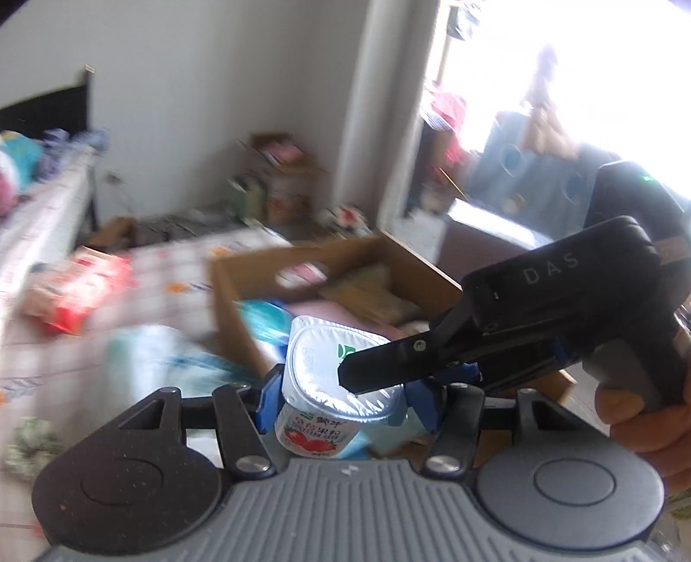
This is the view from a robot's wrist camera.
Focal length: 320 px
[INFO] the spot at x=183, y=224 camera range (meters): 1.679
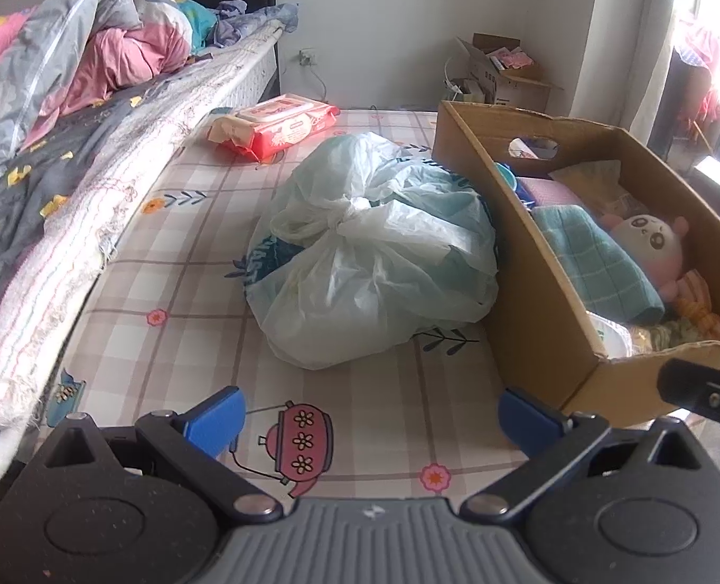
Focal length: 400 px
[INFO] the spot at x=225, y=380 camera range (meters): 0.300
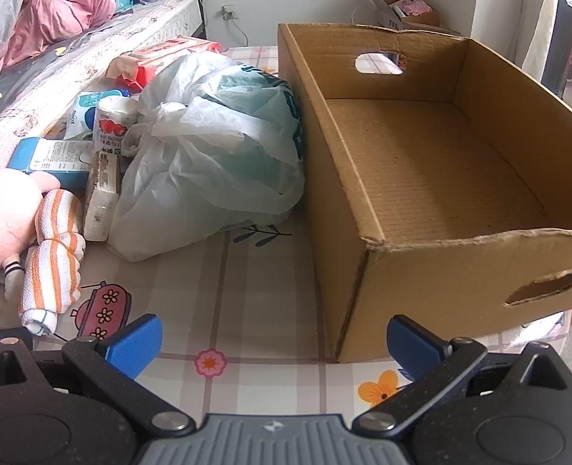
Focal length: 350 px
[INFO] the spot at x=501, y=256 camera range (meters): 0.153
